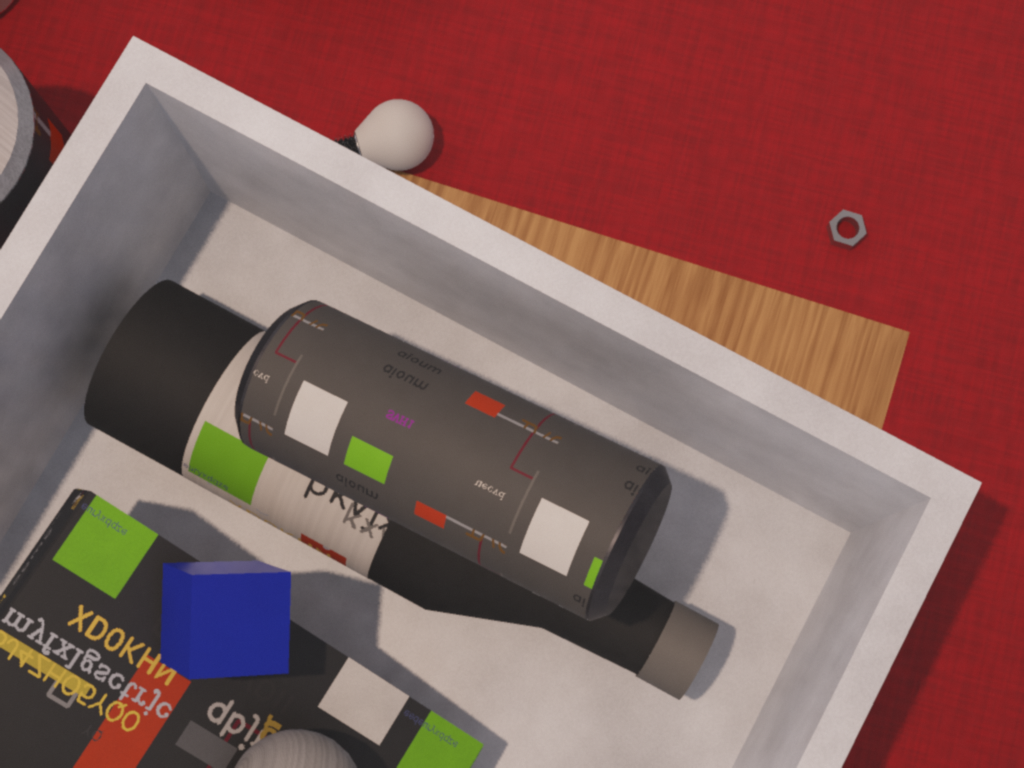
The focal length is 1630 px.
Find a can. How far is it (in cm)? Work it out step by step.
Position in the image: (452, 457)
Edge pixels: (251, 356), (646, 553)
Size in the image = √((646 - 251)² + (553 - 356)²) = 441 px
True size ≈ 13.7 cm
Depth = focal length × true size / size in the image = 1630 × 13.7 / 441 = 50.6 cm
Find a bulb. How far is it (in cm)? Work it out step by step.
Position in the image: (393, 135)
Edge pixels: (370, 114), (412, 167)
Size in the image = √((412 - 370)² + (167 - 114)²) = 68 px
True size ≈ 2.5 cm
Depth = focal length × true size / size in the image = 1630 × 2.5 / 68 = 59.9 cm
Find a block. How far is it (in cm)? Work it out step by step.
Position in the image: (225, 619)
Edge pixels: (162, 620), (289, 620)
Size in the image = 289 - 162 = 127 px
True size ≈ 4.1 cm
Depth = focal length × true size / size in the image = 1630 × 4.1 / 127 = 52.6 cm
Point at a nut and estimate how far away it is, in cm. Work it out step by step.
Position in the image: (851, 219)
Edge pixels: (831, 244), (860, 215)
Size in the image = √((860 - 831)² + (244 - 215)²) = 41 px
True size ≈ 1.6 cm
Depth = focal length × true size / size in the image = 1630 × 1.6 / 41 = 63.6 cm
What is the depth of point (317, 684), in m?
0.54
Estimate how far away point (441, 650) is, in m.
0.60
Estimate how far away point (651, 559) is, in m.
0.61
